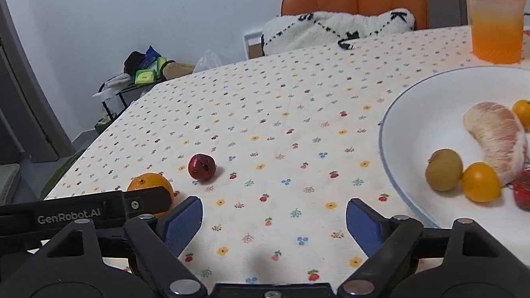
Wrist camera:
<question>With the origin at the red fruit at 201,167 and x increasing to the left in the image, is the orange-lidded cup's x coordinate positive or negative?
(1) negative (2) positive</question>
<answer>(1) negative</answer>
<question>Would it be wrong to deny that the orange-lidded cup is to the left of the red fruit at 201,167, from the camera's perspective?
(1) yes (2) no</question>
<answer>(2) no</answer>
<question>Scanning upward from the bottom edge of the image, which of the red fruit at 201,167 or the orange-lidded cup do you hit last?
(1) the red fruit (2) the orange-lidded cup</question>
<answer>(2) the orange-lidded cup</answer>
